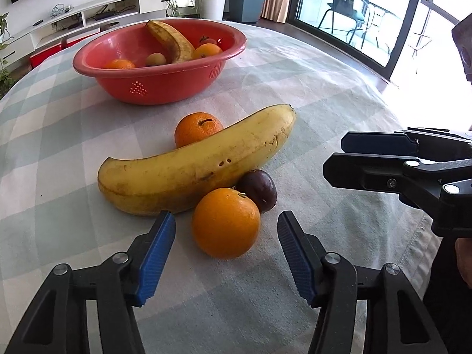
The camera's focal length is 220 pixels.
Question: Which one is more distant from the lens: the banana at (171, 181) or the red bowl?
Answer: red bowl

Question: I need the width of the small orange at (225, 219). In cm, please. Just the number.
Answer: 3.6

Question: Compute the depth of the small orange at (225, 219) in camera coordinates. In cm, please. Just the number.
Answer: 10.1

